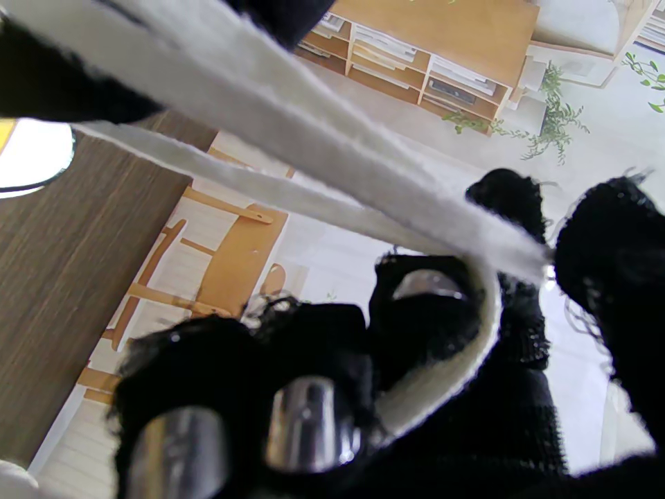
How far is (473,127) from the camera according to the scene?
57.4 cm

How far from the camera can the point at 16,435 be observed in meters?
0.327

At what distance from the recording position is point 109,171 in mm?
321

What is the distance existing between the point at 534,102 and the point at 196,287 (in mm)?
546

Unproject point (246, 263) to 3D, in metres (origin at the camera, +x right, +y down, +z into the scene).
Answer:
(-0.090, 0.016, 0.414)

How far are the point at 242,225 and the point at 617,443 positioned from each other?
0.515 m

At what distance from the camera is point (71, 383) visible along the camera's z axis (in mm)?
366

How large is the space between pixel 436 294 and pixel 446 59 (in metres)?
0.531

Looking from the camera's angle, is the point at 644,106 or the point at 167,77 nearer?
the point at 167,77

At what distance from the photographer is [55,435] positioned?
14.07 inches

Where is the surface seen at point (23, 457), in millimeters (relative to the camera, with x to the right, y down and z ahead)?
(-262, 178, 340)

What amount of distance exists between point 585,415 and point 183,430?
1.725 feet

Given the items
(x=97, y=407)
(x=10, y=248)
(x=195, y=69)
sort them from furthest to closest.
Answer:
(x=97, y=407) > (x=10, y=248) > (x=195, y=69)

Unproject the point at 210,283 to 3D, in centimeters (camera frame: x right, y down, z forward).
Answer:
(-12.4, 3.6, 40.1)

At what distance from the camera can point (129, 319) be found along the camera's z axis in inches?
15.27

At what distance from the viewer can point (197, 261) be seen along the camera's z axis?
41.4 centimetres

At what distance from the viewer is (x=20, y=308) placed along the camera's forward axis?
0.955 feet

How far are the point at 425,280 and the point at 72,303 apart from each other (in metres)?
0.358

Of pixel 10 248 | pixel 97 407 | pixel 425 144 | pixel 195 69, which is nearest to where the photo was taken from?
pixel 195 69

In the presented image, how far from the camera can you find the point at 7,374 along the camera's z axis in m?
0.301

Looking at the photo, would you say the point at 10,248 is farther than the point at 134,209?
No

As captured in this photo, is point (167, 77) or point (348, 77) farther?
point (348, 77)

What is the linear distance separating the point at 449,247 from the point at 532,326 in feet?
0.091
